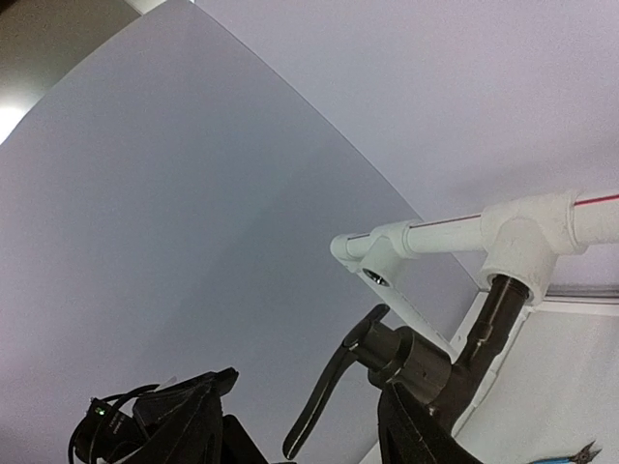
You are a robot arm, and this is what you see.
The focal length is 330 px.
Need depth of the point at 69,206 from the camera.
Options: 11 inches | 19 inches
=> 19 inches
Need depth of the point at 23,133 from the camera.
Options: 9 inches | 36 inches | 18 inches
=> 18 inches
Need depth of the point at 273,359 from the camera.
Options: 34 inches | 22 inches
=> 22 inches
